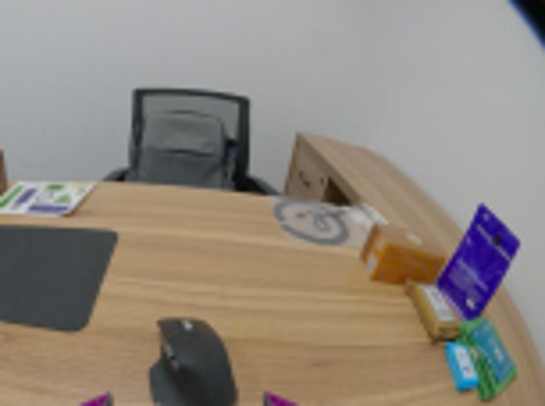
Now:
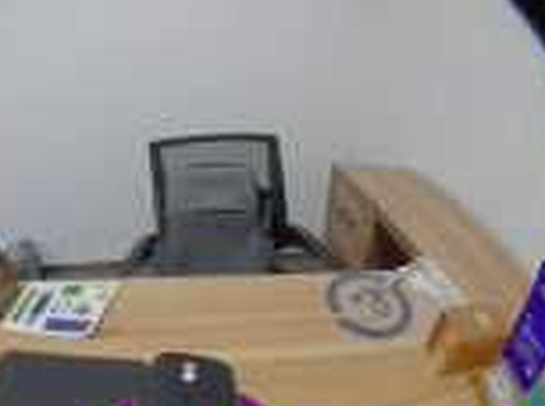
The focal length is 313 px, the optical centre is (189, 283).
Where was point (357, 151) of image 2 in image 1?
[325, 130]
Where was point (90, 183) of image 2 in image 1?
[69, 128]
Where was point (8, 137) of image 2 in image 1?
[0, 78]
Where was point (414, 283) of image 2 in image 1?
[355, 217]
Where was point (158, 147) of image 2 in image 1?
[141, 94]
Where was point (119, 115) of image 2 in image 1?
[107, 68]
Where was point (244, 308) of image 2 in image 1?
[202, 207]
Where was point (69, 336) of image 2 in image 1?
[49, 216]
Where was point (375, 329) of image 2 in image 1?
[314, 236]
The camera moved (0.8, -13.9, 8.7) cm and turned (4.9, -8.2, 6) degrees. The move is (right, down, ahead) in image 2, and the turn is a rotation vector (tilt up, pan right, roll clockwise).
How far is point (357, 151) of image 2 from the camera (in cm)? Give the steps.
Match in image 1: (325, 130)
Lens distortion: too large to triangulate
Estimated depth ≈ 139.4 cm
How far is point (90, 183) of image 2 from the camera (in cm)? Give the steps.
Match in image 1: (69, 128)
Lens distortion: too large to triangulate
Estimated depth ≈ 162.4 cm
